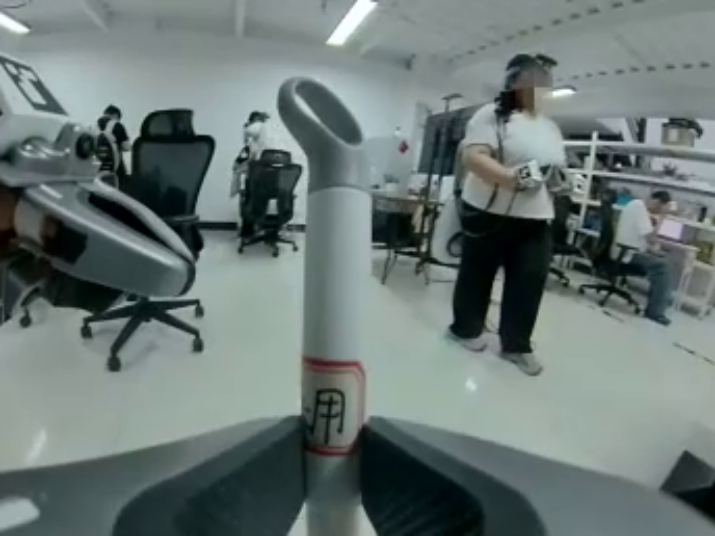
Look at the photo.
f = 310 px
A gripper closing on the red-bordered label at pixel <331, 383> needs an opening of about 2.1 cm.
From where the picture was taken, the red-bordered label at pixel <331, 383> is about 10.1 cm away.
